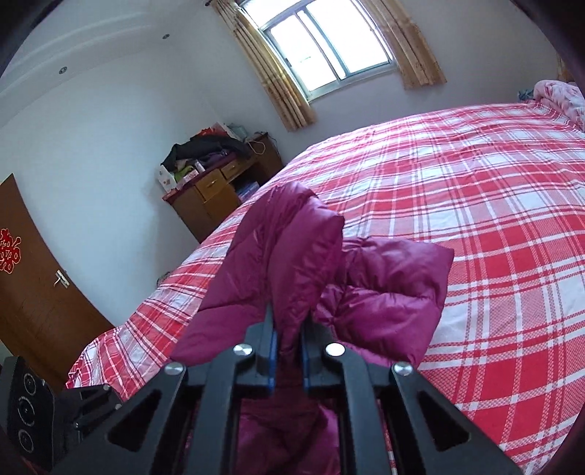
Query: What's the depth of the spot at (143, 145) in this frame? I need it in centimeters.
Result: 170.3 cm
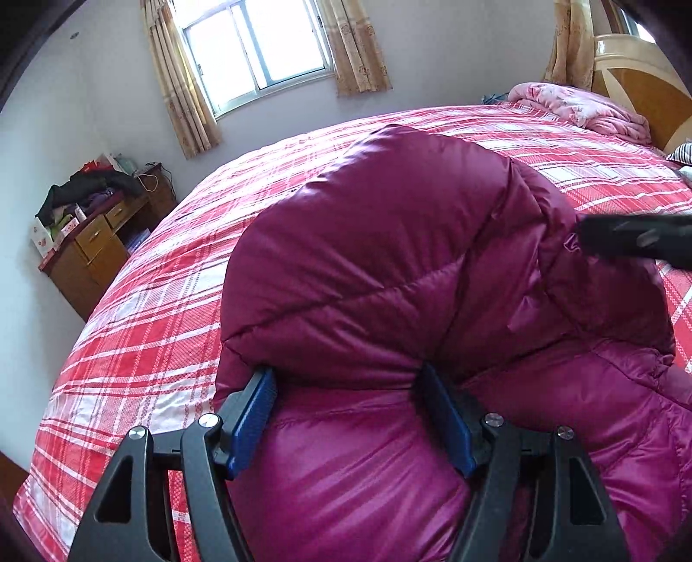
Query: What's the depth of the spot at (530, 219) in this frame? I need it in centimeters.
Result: 10.1 cm
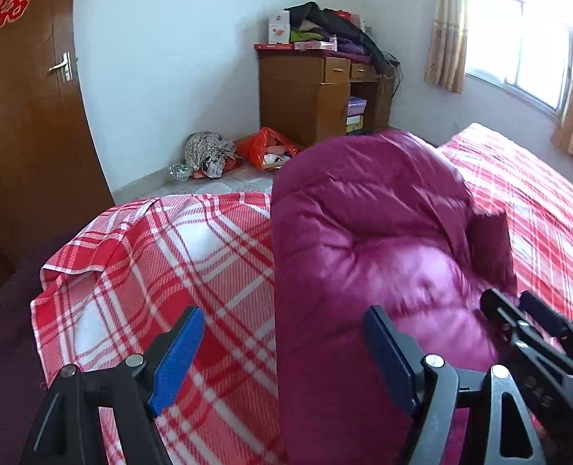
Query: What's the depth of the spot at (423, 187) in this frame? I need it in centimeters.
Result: 17.9 cm
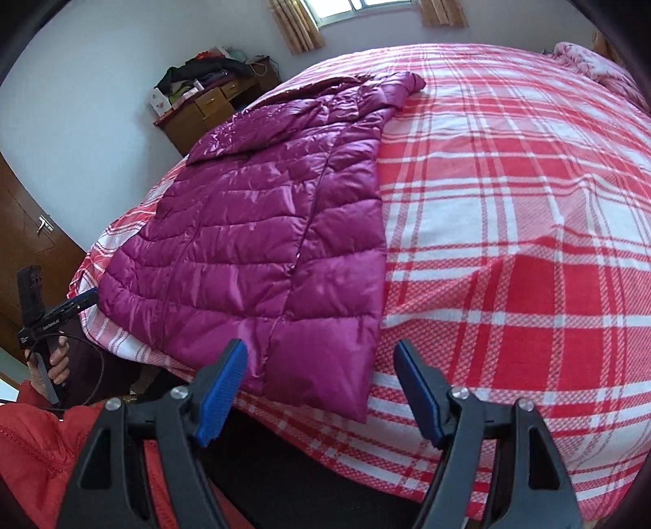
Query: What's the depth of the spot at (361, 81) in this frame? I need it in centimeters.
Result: 35.5 cm
